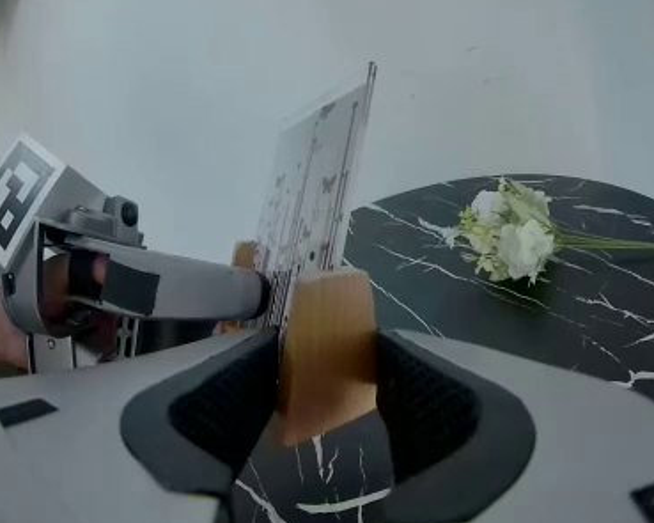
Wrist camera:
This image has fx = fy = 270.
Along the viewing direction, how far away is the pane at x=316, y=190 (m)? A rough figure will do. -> Somewhere near 0.11 m.
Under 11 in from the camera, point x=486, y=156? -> no
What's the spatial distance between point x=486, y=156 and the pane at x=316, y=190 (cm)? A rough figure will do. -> Around 60 cm, point to point.
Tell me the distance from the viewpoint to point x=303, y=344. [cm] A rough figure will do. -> 11 cm.
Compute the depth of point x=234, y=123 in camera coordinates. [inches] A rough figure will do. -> It's roughly 26 in from the lens.
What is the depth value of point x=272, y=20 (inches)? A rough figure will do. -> About 19 in from the camera.
